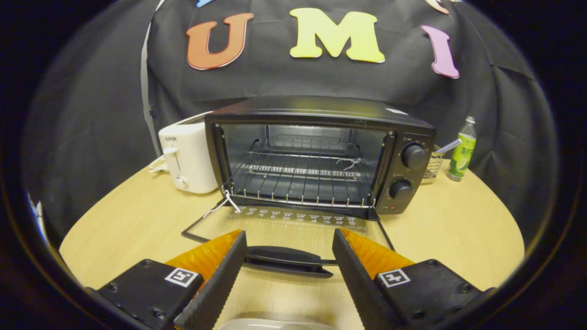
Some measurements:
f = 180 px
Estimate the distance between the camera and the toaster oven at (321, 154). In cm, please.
approximately 40.8 cm

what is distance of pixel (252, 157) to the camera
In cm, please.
approximately 37.9 cm

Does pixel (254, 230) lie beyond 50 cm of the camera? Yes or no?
no

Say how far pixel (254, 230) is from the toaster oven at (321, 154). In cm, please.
approximately 24.5 cm

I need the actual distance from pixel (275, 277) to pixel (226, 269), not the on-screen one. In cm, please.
approximately 12.3 cm

